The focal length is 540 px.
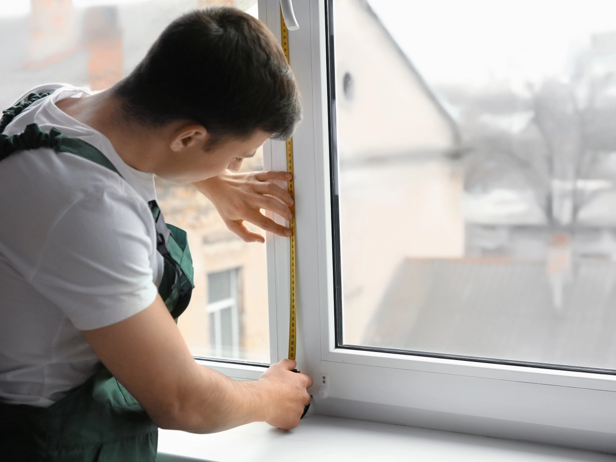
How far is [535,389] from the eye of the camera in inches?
38.8

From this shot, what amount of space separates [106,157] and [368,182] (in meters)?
0.55

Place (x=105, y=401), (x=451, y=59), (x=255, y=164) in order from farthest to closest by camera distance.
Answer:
(x=255, y=164) > (x=451, y=59) > (x=105, y=401)

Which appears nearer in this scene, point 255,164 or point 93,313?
point 93,313

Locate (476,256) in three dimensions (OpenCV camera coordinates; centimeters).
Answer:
(33, 5, 105)

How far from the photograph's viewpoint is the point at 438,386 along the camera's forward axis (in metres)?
1.06

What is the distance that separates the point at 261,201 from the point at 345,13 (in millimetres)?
421

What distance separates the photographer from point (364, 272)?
1156 mm

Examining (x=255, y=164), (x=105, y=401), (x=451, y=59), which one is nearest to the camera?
(x=105, y=401)

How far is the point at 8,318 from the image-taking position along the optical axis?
764 mm

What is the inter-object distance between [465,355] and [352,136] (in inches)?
19.6

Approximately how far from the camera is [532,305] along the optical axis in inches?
40.2

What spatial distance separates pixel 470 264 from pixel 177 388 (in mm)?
606

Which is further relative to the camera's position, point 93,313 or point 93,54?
point 93,54

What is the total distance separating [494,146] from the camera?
1.01 meters

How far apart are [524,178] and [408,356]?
0.41m

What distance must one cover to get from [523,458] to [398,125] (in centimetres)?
66

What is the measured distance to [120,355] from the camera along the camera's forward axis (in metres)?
0.72

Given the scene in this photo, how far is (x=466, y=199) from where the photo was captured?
3.44ft

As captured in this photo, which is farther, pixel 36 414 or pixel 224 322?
pixel 224 322

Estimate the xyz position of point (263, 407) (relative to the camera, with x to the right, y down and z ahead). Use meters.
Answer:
(-0.08, 0.32, 0.97)

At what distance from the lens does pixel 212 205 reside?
1341 millimetres

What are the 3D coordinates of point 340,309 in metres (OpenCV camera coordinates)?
(0.07, 0.17, 1.17)
